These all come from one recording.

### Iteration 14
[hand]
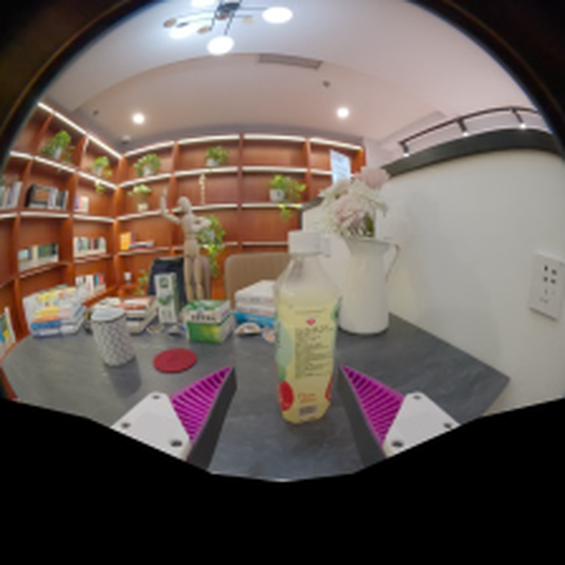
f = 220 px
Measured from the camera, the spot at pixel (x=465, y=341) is 12.1 inches away.

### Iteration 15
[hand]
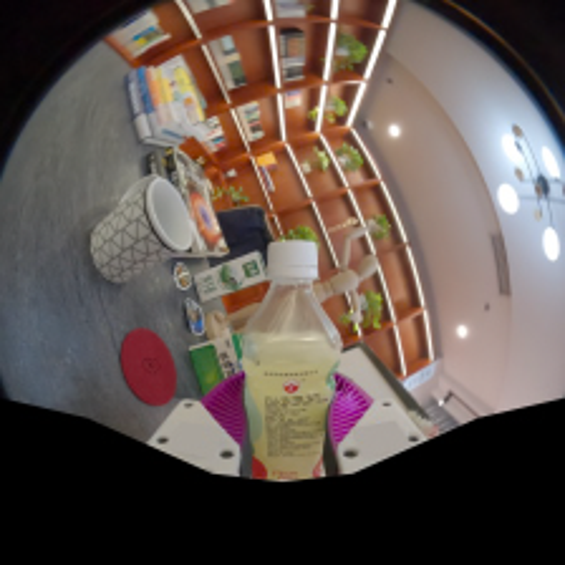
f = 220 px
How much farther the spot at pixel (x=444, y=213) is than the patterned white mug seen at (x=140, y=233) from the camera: 54.5 inches.
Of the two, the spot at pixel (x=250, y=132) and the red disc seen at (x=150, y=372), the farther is the spot at pixel (x=250, y=132).
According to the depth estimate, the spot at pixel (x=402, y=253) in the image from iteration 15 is 89.4 inches from the camera.

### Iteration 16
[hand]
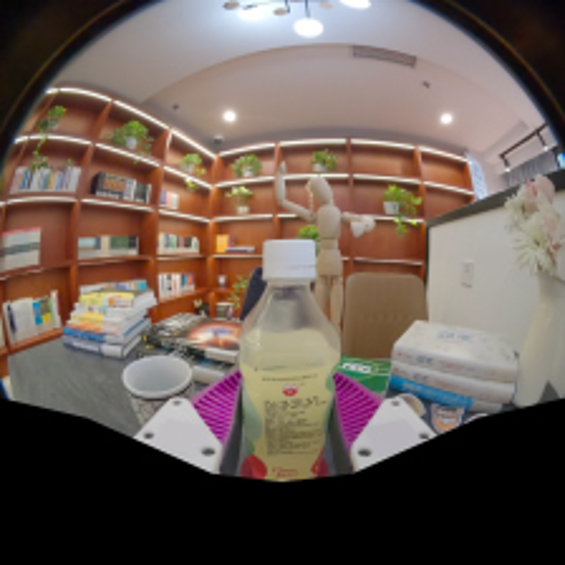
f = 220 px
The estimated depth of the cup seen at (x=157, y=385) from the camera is 7.7 inches.
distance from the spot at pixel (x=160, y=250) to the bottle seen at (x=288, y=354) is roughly 81.6 inches
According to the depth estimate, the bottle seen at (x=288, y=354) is 3.8 inches from the camera.
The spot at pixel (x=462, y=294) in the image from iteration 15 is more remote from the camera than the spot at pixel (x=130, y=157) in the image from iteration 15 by 53.8 inches.
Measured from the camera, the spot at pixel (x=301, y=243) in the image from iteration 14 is 7.8 inches away.
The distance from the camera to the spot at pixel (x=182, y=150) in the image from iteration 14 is 81.3 inches.
